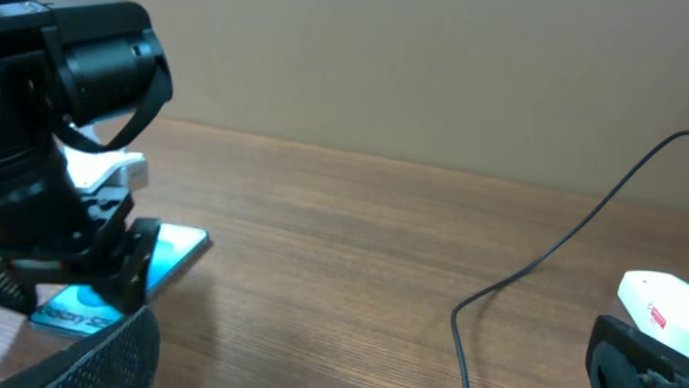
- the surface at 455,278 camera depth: 41 cm
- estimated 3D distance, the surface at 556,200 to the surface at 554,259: 14 cm
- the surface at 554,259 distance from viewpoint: 44 cm
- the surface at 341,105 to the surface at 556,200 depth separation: 10 cm
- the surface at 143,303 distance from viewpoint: 36 cm
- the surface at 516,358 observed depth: 33 cm
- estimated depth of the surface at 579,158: 56 cm
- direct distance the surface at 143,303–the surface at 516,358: 28 cm
